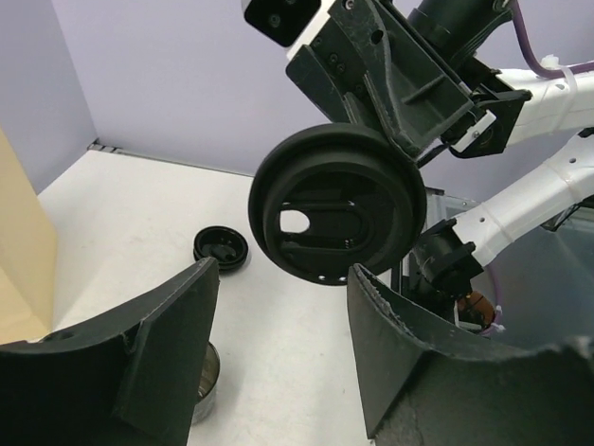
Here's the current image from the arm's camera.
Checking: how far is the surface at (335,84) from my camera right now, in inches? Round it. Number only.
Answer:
9
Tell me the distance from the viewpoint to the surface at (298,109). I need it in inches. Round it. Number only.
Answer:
30
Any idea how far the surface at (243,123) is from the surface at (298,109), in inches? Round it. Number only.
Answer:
5
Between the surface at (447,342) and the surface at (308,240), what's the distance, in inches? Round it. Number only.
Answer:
5
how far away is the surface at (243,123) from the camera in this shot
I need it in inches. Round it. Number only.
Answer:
32
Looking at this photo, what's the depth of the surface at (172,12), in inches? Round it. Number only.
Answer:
27
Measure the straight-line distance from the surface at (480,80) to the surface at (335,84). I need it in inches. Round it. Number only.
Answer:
6
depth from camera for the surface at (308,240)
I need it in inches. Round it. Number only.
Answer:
8
